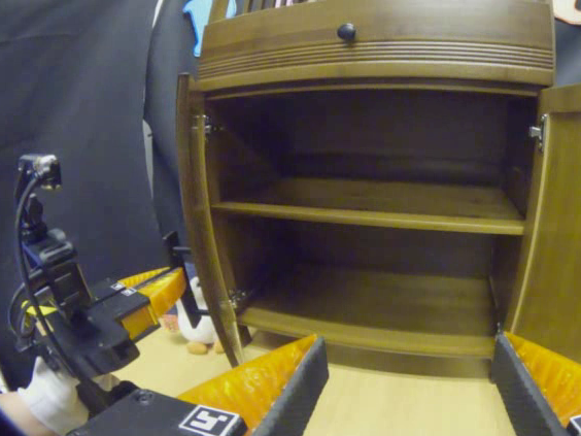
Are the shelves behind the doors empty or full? They are empty.
If I'm looking through this camera, how far away is pixel (371,335) (cm)? Digits only. 58.4
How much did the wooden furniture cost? Can't tell from the photo.
Roughly how far is the shoe cabinet located at (378,144) from pixel (470,32) in the actual scene (cm)? Digits only. 45.5
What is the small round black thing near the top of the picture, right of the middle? Knob
